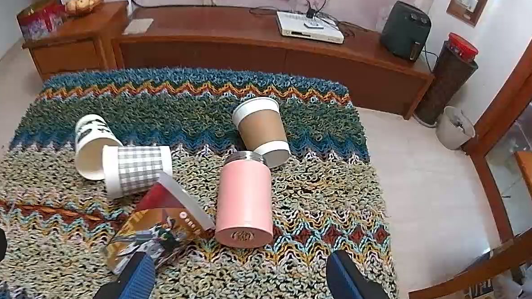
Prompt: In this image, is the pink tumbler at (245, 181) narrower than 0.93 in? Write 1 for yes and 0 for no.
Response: 0

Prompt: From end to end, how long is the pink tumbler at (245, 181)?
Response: About 4.5 in

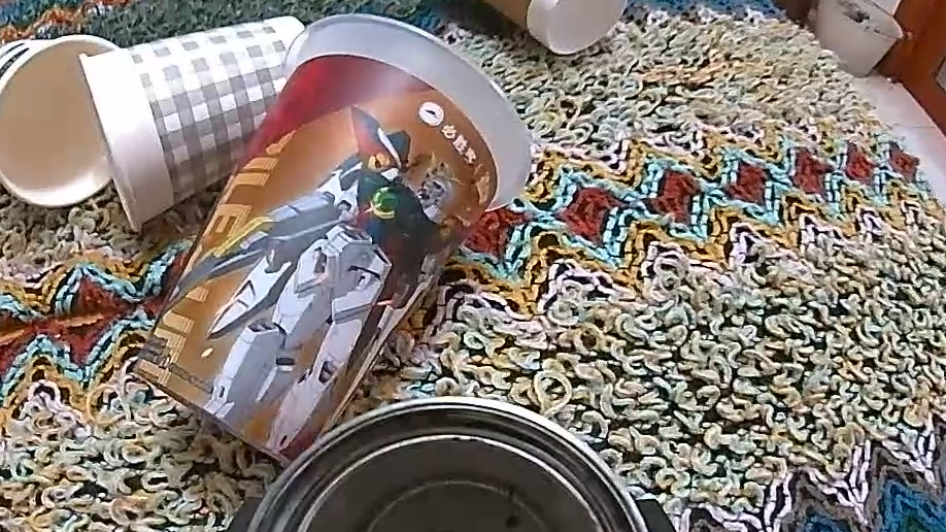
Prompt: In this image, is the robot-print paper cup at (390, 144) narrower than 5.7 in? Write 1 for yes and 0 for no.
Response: 1

